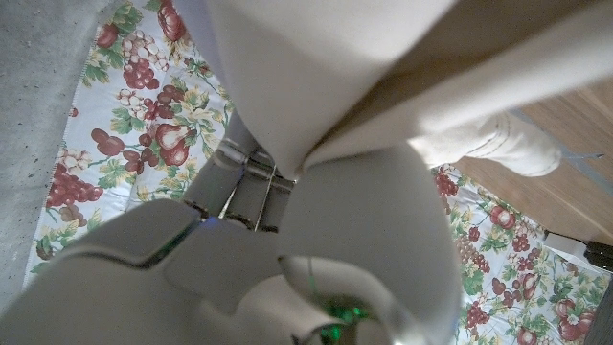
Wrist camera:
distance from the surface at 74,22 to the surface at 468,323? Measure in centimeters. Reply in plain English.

Around 118 cm, point to point.

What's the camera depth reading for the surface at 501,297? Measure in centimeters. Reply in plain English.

The surface at 501,297 sits about 68 cm away.

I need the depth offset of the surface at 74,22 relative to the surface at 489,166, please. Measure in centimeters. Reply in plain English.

-10 cm, approximately.

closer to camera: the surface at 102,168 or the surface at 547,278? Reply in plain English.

The surface at 102,168 is closest.

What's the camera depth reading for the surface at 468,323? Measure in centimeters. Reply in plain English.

66 cm, roughly.

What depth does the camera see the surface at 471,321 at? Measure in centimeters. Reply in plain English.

Depth: 66 cm.

